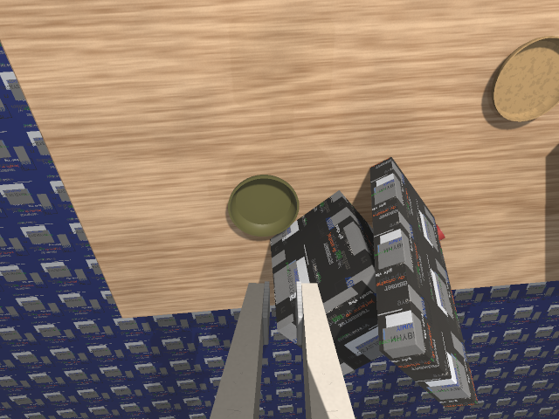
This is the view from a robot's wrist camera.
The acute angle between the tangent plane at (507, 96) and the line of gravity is 90 deg.
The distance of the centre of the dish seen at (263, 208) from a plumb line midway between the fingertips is 6.7 centimetres.
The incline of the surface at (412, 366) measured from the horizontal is 17 deg.
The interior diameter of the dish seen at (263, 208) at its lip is 5.2 centimetres.
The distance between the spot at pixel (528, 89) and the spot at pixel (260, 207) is 21.2 centimetres.
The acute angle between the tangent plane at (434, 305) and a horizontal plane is 73 deg.
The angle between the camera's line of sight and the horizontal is 57 deg.
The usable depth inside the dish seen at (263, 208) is 0.9 centimetres.
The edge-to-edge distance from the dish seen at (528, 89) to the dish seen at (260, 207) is 15.2 centimetres.
